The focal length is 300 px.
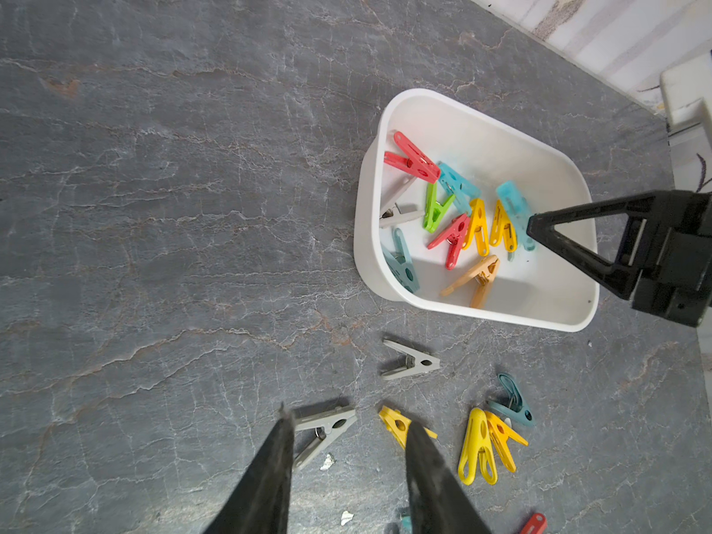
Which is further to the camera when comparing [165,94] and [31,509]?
[165,94]

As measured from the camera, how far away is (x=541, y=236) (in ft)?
0.778

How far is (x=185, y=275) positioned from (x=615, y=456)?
501 millimetres

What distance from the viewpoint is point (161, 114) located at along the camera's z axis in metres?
0.211

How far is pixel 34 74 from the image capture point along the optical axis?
0.183 metres

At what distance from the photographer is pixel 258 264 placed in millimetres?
225

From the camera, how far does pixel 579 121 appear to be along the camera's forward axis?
17.53 inches

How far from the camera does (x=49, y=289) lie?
17.1 centimetres

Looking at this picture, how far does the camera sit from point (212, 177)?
0.220m

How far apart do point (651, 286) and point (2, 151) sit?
0.388 m

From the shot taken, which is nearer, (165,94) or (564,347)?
(165,94)

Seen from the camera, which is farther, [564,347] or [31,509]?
[564,347]

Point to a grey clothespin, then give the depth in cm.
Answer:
(328, 426), 22.0 cm

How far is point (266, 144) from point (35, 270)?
0.167 meters

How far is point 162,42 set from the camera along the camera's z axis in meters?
0.218

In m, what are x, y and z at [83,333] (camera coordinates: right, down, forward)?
(-0.165, 0.038, 0.175)

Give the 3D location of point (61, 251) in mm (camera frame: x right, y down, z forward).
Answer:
(-181, -9, 176)

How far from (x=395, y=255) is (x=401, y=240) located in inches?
0.56
